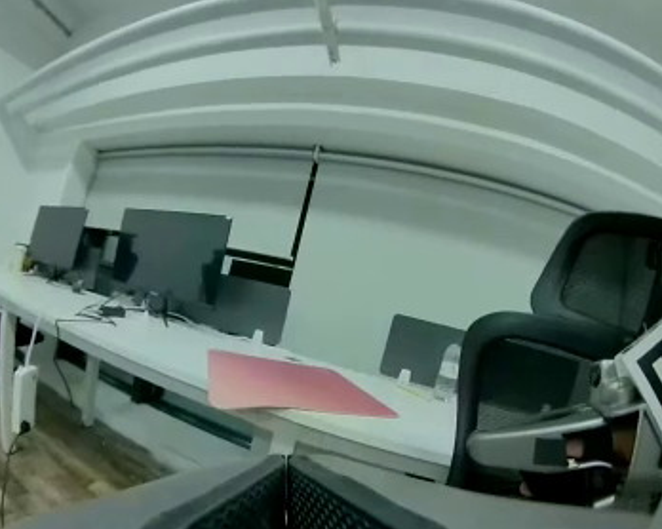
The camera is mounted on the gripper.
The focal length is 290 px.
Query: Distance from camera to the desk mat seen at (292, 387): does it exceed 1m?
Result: No
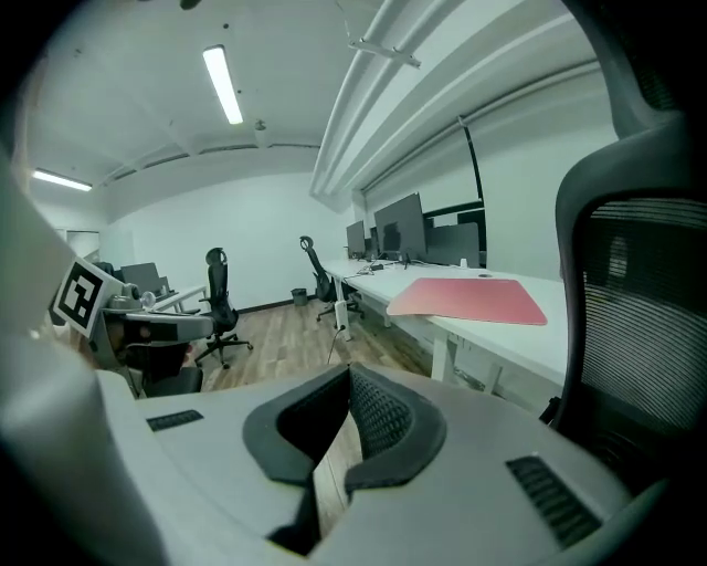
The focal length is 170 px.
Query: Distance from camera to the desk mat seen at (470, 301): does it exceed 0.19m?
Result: Yes
